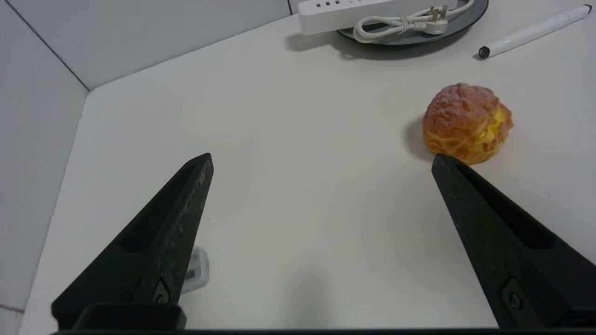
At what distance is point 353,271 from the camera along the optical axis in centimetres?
24.9

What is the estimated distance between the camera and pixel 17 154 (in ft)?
1.152

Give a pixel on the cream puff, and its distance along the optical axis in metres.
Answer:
[467,123], 0.257 metres

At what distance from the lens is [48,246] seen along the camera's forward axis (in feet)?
1.109

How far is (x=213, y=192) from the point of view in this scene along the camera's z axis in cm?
33.4

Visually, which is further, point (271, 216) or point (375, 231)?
point (271, 216)

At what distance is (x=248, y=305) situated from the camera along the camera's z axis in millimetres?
250

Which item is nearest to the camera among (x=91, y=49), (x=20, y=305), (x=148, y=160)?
(x=20, y=305)

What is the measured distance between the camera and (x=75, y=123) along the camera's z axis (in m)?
0.478

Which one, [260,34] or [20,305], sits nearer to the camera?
[20,305]

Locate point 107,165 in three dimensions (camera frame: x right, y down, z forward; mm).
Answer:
(-254, 0, 404)

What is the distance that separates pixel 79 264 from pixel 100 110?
0.285m

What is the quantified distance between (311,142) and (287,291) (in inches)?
6.60

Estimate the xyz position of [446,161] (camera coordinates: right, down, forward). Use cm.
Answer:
(5.7, -0.1, 11.2)

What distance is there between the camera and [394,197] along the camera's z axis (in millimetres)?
283

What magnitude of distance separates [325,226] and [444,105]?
15.4 cm

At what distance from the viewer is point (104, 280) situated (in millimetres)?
66

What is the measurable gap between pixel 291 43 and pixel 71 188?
0.384 metres
